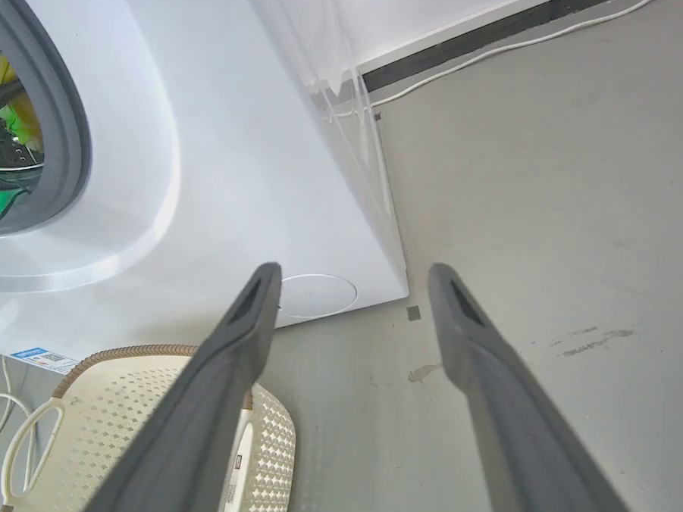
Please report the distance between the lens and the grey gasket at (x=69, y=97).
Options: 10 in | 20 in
10 in
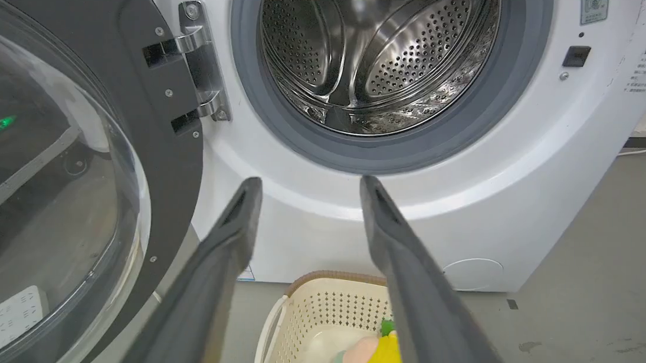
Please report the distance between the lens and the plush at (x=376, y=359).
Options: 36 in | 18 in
18 in
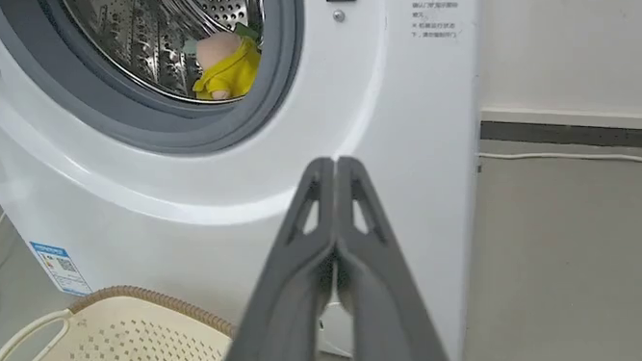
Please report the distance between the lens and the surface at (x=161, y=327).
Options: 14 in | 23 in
23 in
